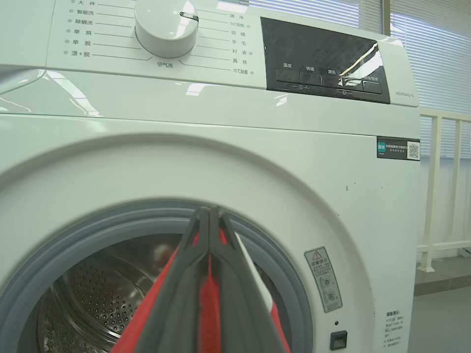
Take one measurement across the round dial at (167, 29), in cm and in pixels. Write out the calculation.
Real span ≈ 5.2 cm
Opposite edges: (135, 29), (197, 29)
Span in the image = 197 - 135 = 62 px
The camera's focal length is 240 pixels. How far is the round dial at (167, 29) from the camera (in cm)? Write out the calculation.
Distance = focal length * real span / span in the image = 240 * 5.2 / 62 = 20.1 cm
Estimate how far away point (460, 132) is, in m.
1.058
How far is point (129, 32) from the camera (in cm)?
19.9
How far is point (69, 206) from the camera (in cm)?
18.5
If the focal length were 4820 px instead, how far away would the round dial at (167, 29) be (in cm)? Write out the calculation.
Distance = focal length * real span / span in the image = 4820 * 5.2 / 62 = 404.3 cm
